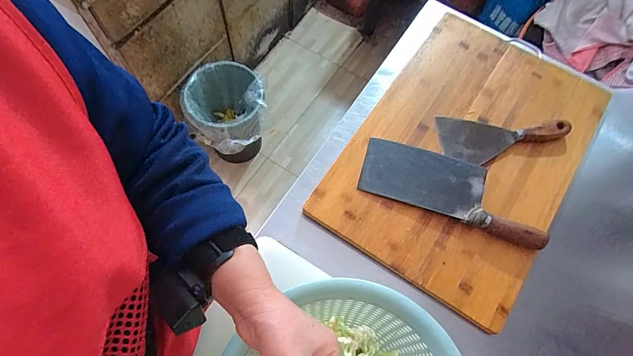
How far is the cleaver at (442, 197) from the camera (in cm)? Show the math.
Edges: (361, 168), (547, 234)
Actual size ≈ 31.0 cm
Apparent size = √((547 − 361)² + (234 − 168)²) = 197 px
Focal length ≈ 330 px
Distance = focal length × actual size ÷ apparent size = 330 × 31.0 ÷ 197 = 51.9 cm
